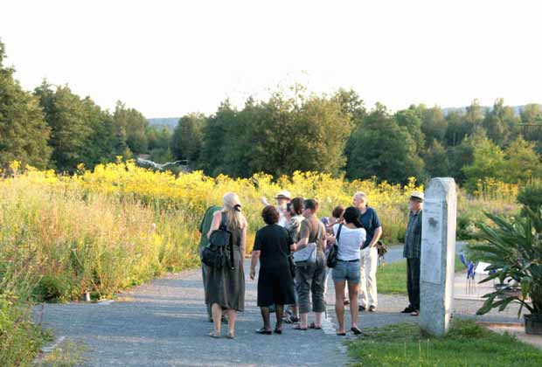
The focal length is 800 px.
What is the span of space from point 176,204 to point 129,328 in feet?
40.9

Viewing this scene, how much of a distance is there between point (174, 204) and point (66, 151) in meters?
51.6

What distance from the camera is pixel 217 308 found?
10.1 metres

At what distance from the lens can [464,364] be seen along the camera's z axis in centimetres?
812

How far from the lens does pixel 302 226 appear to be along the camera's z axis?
34.9 ft

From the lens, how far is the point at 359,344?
9.54 m

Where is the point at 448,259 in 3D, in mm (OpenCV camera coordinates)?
(2187, 945, 9859)

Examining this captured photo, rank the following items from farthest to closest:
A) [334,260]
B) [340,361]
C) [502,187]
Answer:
[502,187] → [334,260] → [340,361]

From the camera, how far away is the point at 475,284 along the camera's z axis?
1630 centimetres

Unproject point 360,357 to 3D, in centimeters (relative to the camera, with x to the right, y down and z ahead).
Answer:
(98, 191, 872)

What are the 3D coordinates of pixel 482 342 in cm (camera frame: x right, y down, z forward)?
(250, 188, 941)

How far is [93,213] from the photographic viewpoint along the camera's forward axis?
1520 centimetres

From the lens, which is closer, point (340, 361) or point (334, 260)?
point (340, 361)

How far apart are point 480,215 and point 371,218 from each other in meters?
22.2

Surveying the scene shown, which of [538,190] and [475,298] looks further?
[538,190]

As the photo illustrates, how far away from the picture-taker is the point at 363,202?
12289 mm

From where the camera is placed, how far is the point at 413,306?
12.4 metres

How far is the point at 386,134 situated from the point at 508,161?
18.1 m

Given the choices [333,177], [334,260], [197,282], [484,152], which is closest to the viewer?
[334,260]

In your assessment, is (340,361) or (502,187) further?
(502,187)

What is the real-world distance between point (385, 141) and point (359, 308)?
58.2 meters

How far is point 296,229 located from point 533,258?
3.18m

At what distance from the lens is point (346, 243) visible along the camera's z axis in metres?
10.4
